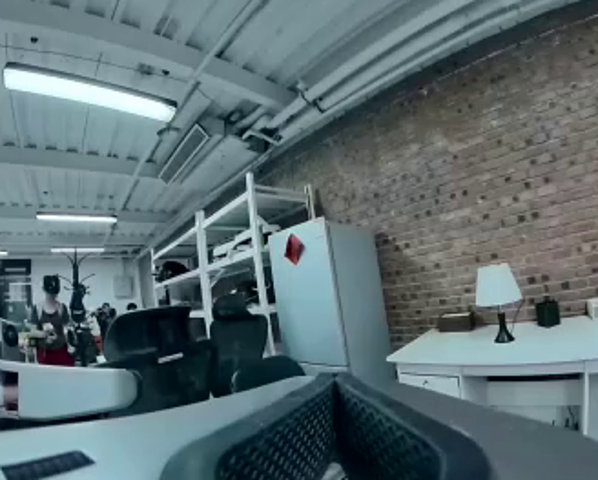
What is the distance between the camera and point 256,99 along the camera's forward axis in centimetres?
215.2

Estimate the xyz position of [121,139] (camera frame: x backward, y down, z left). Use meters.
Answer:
(-2.618, -1.045, 1.909)

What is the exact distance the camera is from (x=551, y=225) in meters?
1.121

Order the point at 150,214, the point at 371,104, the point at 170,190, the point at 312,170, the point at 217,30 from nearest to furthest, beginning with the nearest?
the point at 217,30, the point at 371,104, the point at 312,170, the point at 170,190, the point at 150,214

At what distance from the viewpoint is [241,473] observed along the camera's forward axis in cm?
5.8

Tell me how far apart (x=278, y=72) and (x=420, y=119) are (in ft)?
4.086

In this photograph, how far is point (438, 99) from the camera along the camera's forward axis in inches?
62.61

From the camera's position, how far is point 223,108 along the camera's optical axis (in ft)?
8.160

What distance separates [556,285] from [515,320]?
0.312 metres

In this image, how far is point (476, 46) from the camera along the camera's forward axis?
136.5 cm

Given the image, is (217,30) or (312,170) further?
(312,170)

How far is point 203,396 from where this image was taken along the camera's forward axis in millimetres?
996

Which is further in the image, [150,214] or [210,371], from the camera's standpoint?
[150,214]

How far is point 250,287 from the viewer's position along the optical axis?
2.142m

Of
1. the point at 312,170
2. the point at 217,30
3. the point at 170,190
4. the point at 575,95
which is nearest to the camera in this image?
the point at 575,95

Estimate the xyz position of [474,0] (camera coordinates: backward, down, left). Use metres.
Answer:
(-1.092, -1.425, -0.986)

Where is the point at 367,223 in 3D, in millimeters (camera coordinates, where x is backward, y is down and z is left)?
(-2021, -125, -516)

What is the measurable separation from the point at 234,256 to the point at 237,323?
0.539m

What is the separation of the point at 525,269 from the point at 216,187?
3.418 metres

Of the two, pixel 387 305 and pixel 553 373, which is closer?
pixel 553 373

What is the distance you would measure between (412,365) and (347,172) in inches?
60.24

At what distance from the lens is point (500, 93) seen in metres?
1.290

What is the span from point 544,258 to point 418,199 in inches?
34.19
